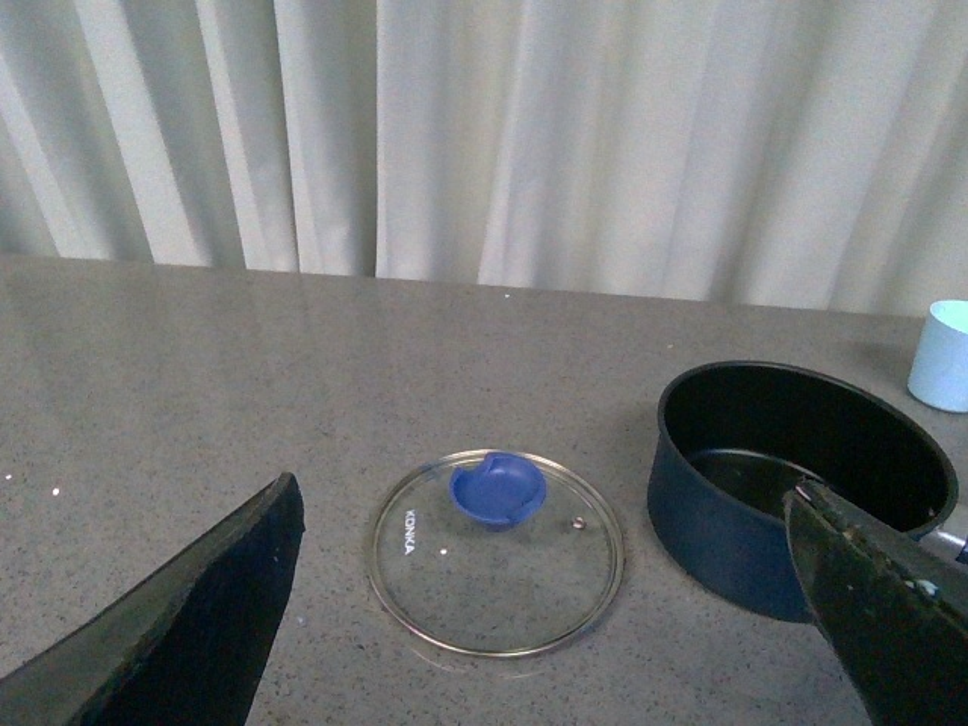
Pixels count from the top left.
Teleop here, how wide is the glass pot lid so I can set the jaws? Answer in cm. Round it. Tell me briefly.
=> Edge to edge, the glass pot lid spans 17 cm.
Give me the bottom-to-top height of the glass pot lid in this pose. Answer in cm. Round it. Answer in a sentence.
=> In this pose, the height of the glass pot lid is 6 cm.
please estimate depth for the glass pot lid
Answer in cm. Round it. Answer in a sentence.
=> In this image, the depth of the glass pot lid is roughly 39 cm.
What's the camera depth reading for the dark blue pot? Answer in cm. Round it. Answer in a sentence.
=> Along the camera's viewing axis, the dark blue pot is 47 cm out.
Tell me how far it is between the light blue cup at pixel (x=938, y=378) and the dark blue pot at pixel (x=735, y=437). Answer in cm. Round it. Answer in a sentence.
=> Between the light blue cup at pixel (x=938, y=378) and the dark blue pot at pixel (x=735, y=437), the distance is 22 cm.
